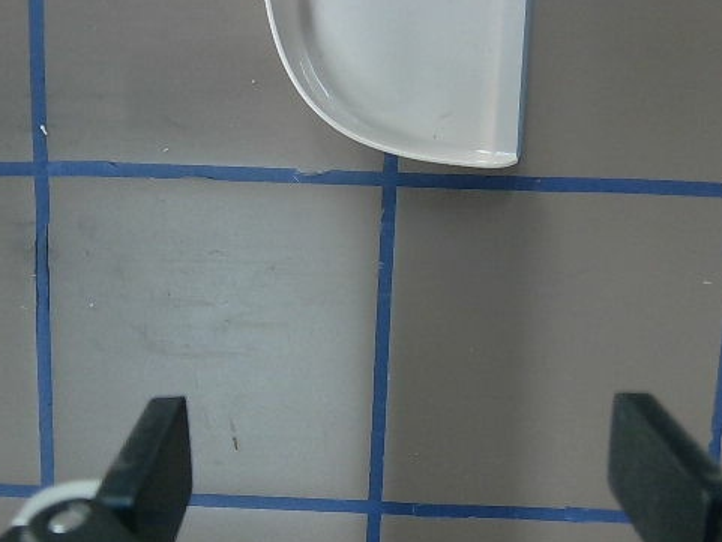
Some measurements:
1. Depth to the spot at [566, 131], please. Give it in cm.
46.4 cm
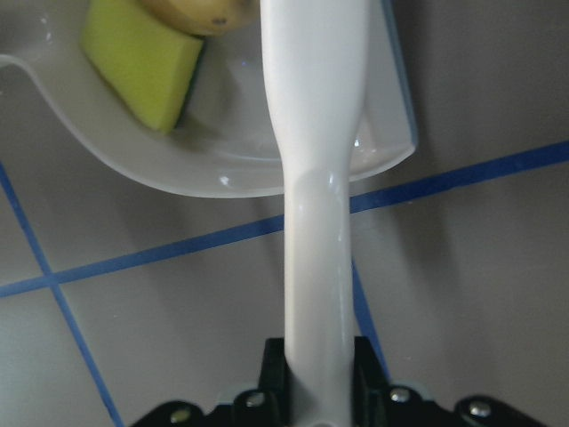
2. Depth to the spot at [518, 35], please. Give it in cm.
19.4 cm
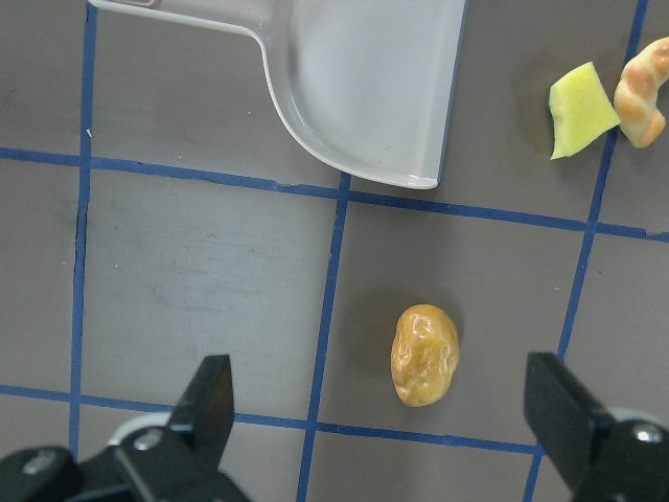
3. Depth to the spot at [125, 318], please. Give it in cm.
47.1 cm
